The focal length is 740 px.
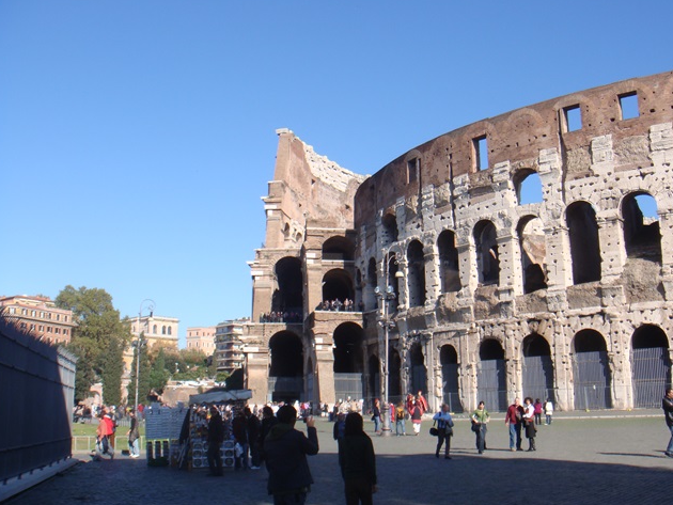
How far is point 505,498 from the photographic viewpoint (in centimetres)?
966

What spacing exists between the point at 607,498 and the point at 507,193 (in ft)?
69.9

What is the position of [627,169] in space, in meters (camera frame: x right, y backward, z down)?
(10.51, -26.86, -3.01)

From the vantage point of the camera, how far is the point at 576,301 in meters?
27.3

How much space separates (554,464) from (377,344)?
2353cm

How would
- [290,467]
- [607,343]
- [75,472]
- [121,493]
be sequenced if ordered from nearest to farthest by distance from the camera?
[290,467] < [121,493] < [75,472] < [607,343]

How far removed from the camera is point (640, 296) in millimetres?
26013

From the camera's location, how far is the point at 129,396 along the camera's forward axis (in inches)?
2818

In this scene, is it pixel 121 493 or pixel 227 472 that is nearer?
pixel 121 493

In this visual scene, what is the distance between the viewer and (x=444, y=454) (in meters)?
15.9

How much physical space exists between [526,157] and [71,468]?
20.6 metres

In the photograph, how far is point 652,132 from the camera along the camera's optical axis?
86.8 feet

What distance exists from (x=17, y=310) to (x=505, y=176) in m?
65.0

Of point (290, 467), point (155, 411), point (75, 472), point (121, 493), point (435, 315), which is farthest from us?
point (435, 315)

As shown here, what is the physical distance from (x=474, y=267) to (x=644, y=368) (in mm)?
7857

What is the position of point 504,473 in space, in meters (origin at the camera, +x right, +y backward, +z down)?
(2.81, -12.41, 3.69)

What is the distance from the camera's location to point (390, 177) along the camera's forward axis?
3612cm

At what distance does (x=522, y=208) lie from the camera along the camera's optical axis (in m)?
29.3

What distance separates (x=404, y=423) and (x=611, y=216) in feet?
35.5

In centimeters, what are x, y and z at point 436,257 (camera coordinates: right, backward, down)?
(437, -3251, 23)

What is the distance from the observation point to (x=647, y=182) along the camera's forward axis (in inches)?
1043

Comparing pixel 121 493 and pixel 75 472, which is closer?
pixel 121 493
